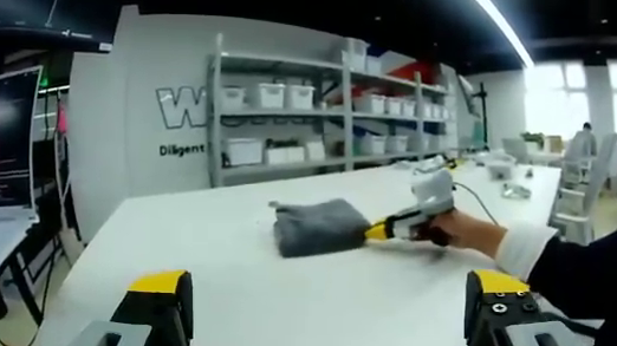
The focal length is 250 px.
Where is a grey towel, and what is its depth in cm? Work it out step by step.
Location: (329, 227)
Edges: (275, 230), (370, 225)
Span in the image = sqrt((370 - 275)^2 + (230 - 225)^2) = 95 px
Real span ≈ 19.4 cm
Distance from the camera = focal length * real span / span in the image = 250 * 19.4 / 95 = 51.1 cm
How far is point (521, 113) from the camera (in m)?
4.469
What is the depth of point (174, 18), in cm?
218.7
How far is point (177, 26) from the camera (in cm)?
223.7
